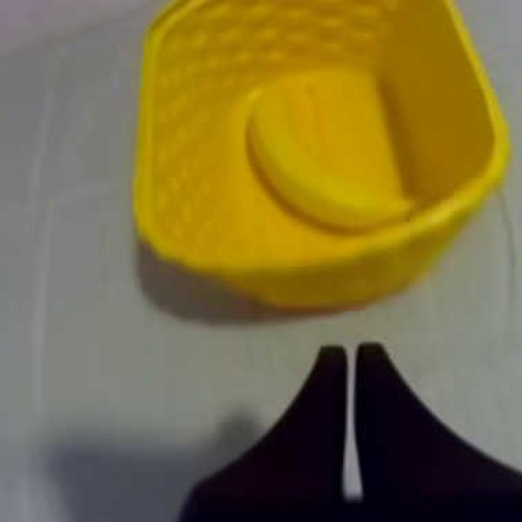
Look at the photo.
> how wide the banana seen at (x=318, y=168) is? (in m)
About 0.099 m across.
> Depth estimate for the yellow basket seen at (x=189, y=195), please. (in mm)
328 mm from the camera.
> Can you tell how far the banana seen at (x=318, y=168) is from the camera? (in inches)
Roughly 15.1 in from the viewpoint.
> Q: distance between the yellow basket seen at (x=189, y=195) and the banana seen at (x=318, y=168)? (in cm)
It comes to 10.0 cm.
